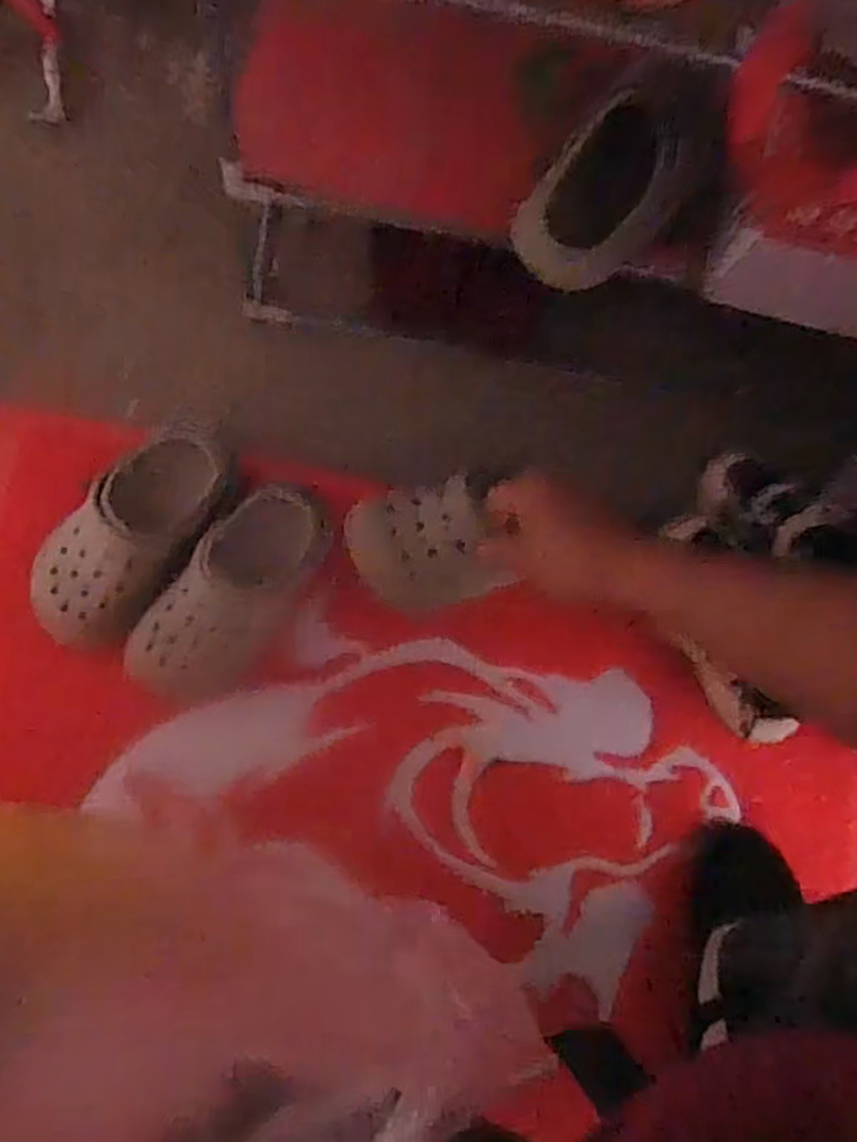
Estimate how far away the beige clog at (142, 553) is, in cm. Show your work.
Opposite edges: (206, 438), (49, 634)
Physical size ≈ 18.8 cm
Size in the image = √((206 − 49)² + (634 − 438)²) = 251 px
Focal length ≈ 810 px
Distance from the camera = focal length × physical size / size in the image = 810 × 18.8 / 251 = 60.7 cm
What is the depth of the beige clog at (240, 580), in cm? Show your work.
Opposite edges: (309, 492), (157, 692)
Physical size ≈ 18.9 cm
Size in the image = √((309 − 157)² + (692 − 492)²) = 251 px
Distance from the camera = focal length × physical size / size in the image = 810 × 18.9 / 251 = 61.0 cm
